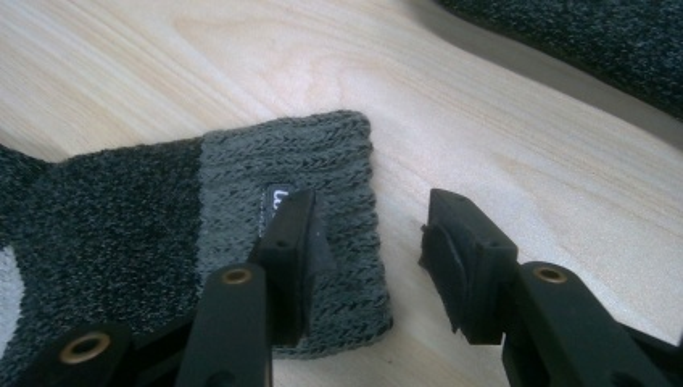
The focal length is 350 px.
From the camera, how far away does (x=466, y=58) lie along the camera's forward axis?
13.7cm

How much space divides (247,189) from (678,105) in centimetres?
15.2

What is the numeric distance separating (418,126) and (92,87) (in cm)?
15.5

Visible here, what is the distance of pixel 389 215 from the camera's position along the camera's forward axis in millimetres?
129

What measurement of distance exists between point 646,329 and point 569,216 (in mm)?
40

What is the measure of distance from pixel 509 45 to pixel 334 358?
0.440ft

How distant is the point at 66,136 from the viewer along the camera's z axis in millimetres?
164

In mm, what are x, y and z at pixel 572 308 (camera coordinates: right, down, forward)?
(40, 20, 61)

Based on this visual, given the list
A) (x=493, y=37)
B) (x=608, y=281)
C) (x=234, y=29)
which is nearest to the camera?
(x=608, y=281)

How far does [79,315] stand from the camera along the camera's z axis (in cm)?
12.0

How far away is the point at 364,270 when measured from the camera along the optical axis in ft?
0.412

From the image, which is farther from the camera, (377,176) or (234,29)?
(234,29)

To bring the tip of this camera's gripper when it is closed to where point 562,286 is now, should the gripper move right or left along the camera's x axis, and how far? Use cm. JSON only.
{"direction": "right", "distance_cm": 3.3}

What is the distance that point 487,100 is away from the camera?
0.132 meters

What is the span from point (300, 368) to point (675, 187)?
139 millimetres

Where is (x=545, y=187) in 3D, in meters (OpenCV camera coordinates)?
(0.072, -0.002, 0.122)

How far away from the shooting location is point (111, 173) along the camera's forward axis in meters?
0.142

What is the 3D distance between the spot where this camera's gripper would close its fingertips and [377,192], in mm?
21

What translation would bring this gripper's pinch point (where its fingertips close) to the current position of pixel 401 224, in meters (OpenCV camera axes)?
(0.013, 0.005, 0.016)

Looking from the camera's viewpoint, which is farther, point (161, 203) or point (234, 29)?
point (234, 29)

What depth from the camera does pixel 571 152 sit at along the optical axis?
0.123m

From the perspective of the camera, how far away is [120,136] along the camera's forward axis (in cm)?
15.8

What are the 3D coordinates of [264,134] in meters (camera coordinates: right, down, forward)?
(-0.031, -0.024, 0.142)

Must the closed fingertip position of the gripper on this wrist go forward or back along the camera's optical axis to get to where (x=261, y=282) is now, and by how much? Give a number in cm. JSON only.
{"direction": "back", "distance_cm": 4.5}

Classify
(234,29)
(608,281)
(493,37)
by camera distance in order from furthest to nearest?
(234,29), (493,37), (608,281)

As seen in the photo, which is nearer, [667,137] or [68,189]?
[667,137]

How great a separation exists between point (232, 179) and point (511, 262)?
9.5 cm
